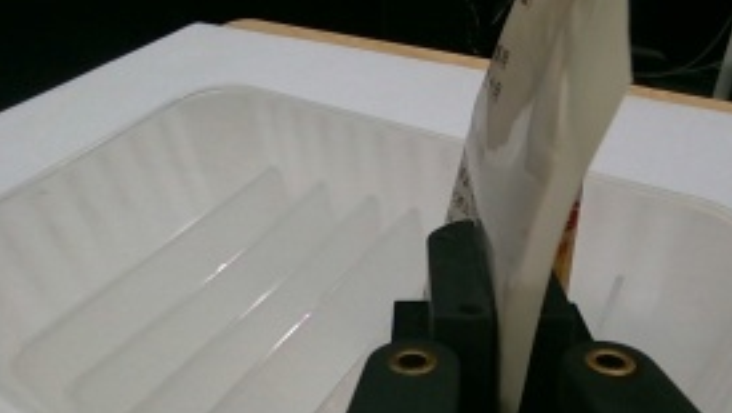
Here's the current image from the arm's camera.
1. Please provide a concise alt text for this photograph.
A dark gripper holds a thin, pale packet with printed text above a translucent ridged tray.
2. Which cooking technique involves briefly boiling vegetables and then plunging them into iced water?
Blanching
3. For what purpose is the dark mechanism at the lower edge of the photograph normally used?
Grasping and holding objects
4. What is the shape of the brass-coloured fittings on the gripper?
Round, ring-like
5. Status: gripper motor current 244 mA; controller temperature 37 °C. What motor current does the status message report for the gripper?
The reported gripper motor current is 244 mA.
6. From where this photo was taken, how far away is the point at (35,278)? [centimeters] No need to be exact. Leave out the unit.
22
